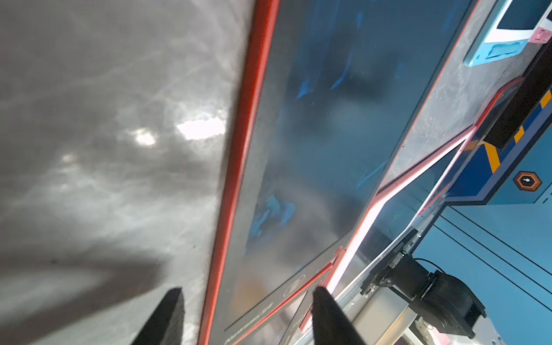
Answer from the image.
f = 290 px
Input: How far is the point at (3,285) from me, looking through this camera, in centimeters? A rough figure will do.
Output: Approximately 6 cm.
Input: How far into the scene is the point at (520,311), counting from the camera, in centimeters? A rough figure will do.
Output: Approximately 83 cm.
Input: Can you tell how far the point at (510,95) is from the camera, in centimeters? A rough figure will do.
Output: Approximately 49 cm.
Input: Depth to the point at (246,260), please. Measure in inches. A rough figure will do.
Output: Approximately 5 in.
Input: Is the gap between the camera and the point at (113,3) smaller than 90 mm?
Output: Yes.
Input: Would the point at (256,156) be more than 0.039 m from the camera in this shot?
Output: Yes.
